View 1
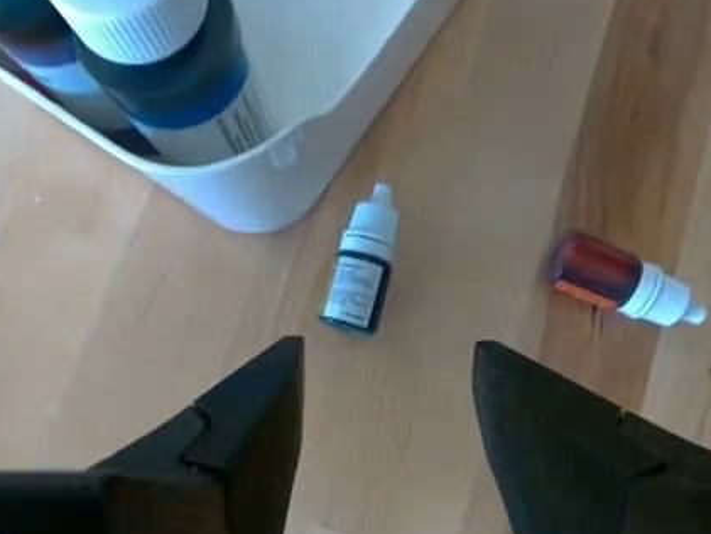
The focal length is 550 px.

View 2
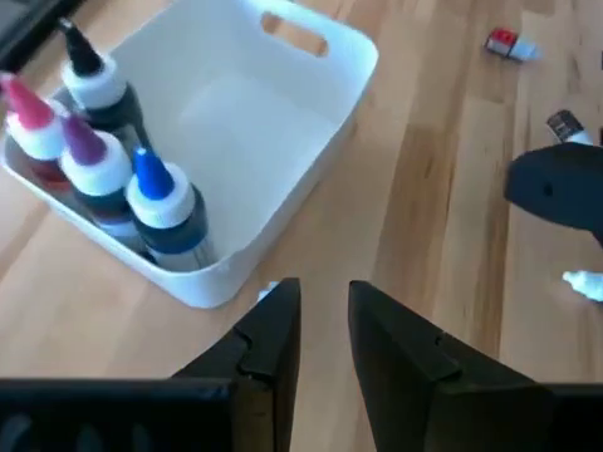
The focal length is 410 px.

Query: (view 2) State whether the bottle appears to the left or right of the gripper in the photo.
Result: left
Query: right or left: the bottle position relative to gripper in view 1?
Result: right
